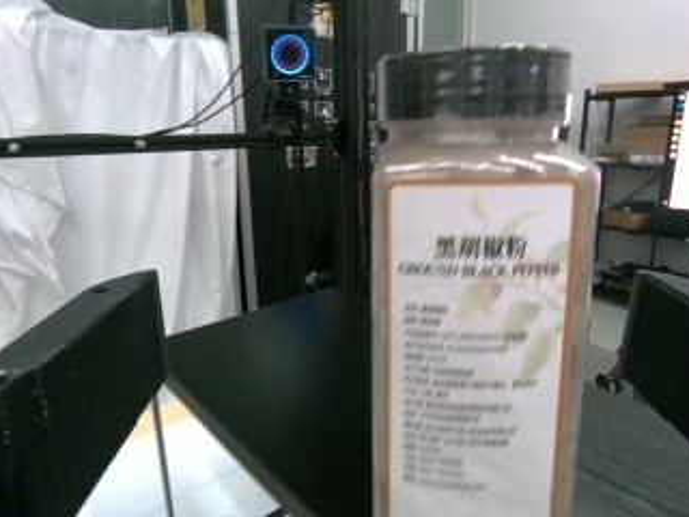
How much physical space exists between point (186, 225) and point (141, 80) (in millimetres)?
562

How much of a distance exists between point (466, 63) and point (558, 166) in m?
0.041

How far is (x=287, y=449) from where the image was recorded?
0.255 m

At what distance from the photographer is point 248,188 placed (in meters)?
2.014

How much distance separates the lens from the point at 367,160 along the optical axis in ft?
4.821

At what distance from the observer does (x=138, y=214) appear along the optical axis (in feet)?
5.896

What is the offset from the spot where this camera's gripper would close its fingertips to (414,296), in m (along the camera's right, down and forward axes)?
(0.012, 0.005, 0.034)

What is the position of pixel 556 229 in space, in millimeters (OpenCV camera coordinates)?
(63, -9, 137)

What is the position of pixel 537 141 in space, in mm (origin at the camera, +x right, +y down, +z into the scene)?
(58, -35, 140)

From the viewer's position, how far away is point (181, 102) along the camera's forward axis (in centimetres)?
183.4

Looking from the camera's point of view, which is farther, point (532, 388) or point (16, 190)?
point (16, 190)

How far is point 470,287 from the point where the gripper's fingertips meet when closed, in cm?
4.1

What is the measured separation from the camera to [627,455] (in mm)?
524

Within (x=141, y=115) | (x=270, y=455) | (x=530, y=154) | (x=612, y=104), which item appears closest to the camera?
(x=530, y=154)

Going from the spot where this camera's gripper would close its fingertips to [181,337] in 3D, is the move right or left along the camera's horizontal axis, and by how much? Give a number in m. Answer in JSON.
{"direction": "left", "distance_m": 0.145}

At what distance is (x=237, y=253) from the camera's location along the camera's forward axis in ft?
6.654

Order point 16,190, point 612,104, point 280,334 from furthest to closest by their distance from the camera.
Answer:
1. point 612,104
2. point 16,190
3. point 280,334

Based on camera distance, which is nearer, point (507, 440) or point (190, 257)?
point (507, 440)

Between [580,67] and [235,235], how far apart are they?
2.358 metres

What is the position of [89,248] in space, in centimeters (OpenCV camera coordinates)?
(-91.7, -3.5, 168.2)

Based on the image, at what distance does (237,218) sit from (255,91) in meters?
0.549

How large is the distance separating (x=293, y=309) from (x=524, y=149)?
0.332m

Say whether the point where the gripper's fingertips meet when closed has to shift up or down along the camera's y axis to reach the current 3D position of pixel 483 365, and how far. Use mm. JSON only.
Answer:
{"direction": "down", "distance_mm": 27}

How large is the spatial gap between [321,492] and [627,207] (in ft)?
9.753

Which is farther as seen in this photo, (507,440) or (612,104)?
(612,104)

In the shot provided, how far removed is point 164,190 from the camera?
182.1 centimetres

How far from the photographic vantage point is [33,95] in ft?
4.983
